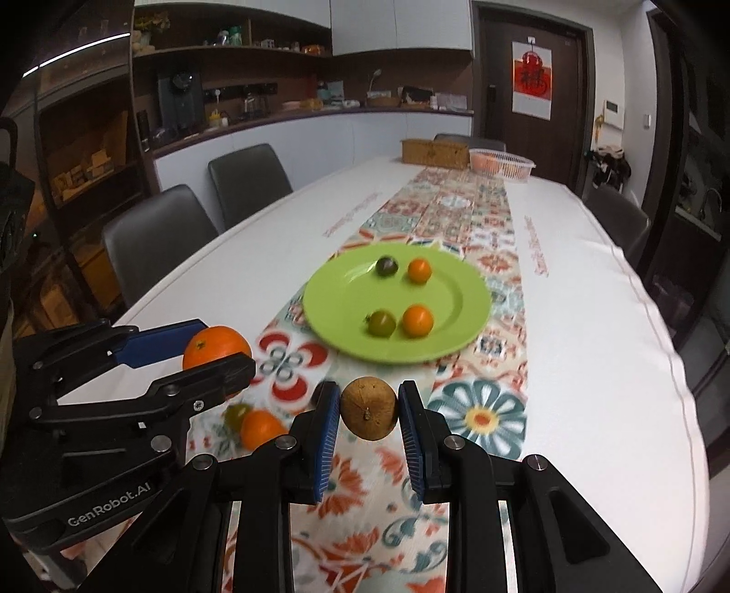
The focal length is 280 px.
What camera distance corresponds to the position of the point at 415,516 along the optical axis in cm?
15.9

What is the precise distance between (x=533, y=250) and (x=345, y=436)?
0.441m

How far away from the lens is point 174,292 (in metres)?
0.391

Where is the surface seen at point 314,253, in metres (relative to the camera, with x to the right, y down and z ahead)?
(-0.089, -0.099, 0.445)

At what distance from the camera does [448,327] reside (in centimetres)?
28.7

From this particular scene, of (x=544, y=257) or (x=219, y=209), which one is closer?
(x=544, y=257)

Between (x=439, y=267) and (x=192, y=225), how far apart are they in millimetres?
818

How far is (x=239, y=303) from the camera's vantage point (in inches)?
13.93

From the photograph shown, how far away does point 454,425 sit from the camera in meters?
0.213

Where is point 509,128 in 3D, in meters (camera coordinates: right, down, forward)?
(1.139, -1.510, 1.712)

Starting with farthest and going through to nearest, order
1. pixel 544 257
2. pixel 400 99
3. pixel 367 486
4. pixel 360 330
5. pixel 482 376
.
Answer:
pixel 400 99 → pixel 544 257 → pixel 360 330 → pixel 482 376 → pixel 367 486

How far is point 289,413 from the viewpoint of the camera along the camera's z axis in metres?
0.230

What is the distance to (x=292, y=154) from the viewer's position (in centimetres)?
130.6

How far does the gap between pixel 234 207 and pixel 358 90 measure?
1.691 metres

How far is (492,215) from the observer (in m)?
0.559

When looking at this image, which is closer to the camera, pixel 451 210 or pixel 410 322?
pixel 410 322

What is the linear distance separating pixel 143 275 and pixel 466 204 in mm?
934
